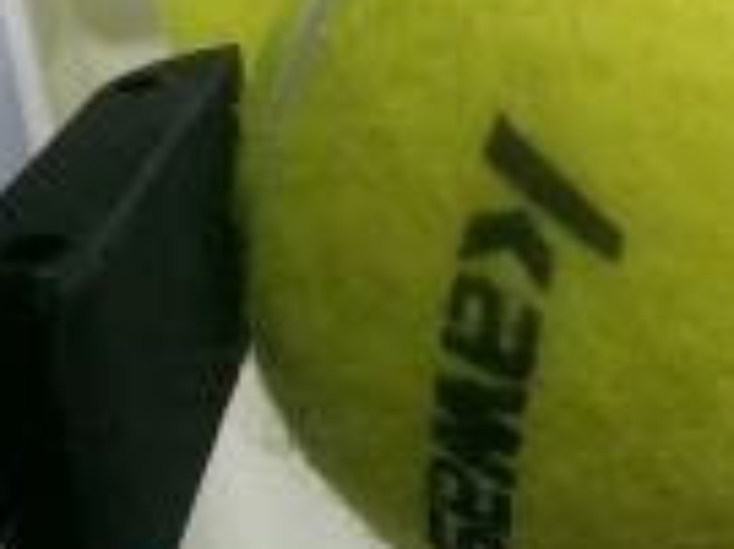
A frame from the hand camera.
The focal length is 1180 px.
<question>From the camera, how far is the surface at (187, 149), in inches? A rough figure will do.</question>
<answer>About 4 inches.</answer>
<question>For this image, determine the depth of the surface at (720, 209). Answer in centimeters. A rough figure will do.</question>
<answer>Close to 7 centimeters.</answer>
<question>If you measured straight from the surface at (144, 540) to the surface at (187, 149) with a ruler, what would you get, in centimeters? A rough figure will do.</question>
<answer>Estimated: 3 centimeters.</answer>
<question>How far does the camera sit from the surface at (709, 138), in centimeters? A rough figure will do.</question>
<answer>Around 7 centimeters.</answer>
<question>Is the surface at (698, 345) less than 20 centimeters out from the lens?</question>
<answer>yes</answer>
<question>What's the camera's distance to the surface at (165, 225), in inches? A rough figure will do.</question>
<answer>It's 4 inches away.</answer>
